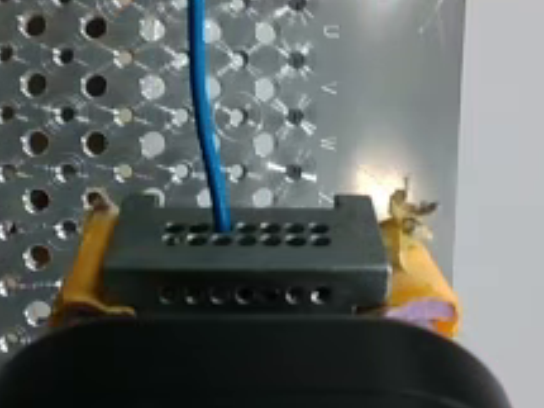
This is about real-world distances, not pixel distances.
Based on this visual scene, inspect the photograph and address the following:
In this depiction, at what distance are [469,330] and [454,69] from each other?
9.9cm

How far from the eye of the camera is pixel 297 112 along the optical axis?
26.9 centimetres

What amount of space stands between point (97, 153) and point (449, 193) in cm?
12.8

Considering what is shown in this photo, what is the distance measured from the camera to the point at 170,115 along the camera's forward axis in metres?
0.262

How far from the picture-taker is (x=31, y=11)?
0.821ft

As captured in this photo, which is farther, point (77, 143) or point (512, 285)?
point (512, 285)

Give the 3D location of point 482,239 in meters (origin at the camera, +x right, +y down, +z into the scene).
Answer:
(0.079, 0.013, 0.289)

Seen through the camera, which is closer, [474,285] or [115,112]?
[115,112]

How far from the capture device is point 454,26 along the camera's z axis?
275 mm

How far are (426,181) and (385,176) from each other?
0.60 inches

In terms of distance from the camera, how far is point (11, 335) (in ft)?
0.865

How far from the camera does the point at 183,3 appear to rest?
0.259m

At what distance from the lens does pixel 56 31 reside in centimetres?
25.2

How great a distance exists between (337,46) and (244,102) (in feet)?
0.127

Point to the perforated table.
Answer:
(398,34)

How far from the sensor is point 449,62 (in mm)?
276

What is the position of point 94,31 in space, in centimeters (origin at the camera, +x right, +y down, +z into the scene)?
(-6.0, -5.9, 25.6)
